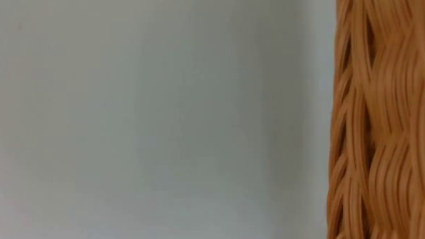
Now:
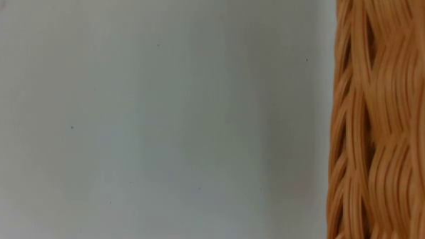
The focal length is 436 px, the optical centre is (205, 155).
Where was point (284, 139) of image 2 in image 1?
[281, 155]
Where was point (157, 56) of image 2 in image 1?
[162, 75]
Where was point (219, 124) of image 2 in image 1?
[220, 140]
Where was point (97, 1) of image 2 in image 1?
[107, 23]
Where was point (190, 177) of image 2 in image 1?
[191, 190]
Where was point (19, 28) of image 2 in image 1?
[34, 49]
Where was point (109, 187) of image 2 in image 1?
[114, 199]
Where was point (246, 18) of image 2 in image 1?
[248, 39]
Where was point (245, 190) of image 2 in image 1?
[243, 203]
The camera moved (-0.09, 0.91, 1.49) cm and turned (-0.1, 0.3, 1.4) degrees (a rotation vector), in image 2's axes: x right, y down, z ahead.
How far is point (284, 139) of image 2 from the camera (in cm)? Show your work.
Match in image 1: (281, 155)
Lens distortion: small
Corrected for the turn = (281, 155) rotated by (0.1, -0.3, -1.4) degrees = (279, 152)
Parallax in y = 152 - 139 = 13 px
Pixels from centre = 152 - 155 = -3 px
Depth = (focal length * move down - pixels from centre * move ahead) / parallax = (436 * 0.91 - (-3) * 1.49) / 13 = (396.76 - (-4.47)) / 13 = 401.23 / 13 = 30.9 cm
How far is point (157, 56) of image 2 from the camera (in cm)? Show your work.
Match in image 1: (162, 75)
Lens distortion: small
Corrected for the turn = (162, 75) rotated by (0.1, -0.3, -1.4) degrees = (158, 75)
Parallax in y = 75 - 56 = 19 px
Pixels from centre = 75 - 155 = -80 px
Depth = (focal length * move down - pixels from centre * move ahead) / parallax = (436 * 0.91 - (-80) * 1.49) / 19 = (396.76 - (-119.2)) / 19 = 515.96 / 19 = 27.2 cm
